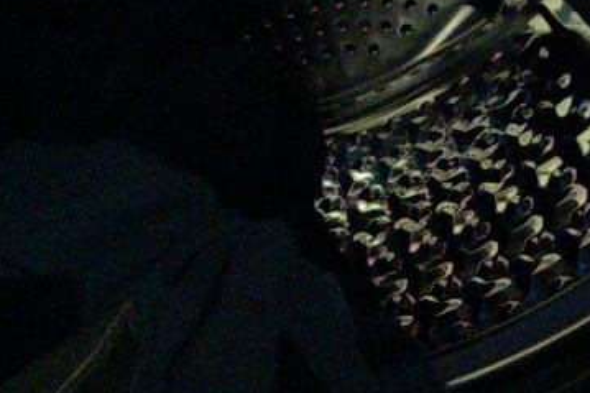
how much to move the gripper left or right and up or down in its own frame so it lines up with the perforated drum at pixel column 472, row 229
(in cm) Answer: right: 7.6; down: 15.8
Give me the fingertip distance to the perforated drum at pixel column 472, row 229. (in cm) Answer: 33.1
